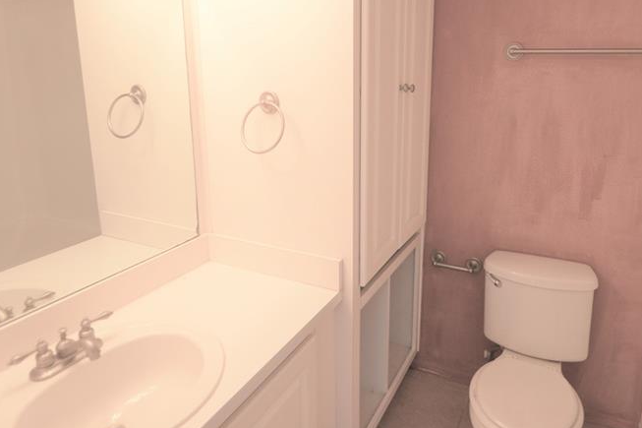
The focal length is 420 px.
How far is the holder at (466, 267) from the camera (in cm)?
198.2
